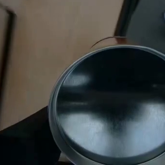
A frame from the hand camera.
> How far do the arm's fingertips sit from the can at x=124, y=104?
Around 0.031m to the can at x=124, y=104.
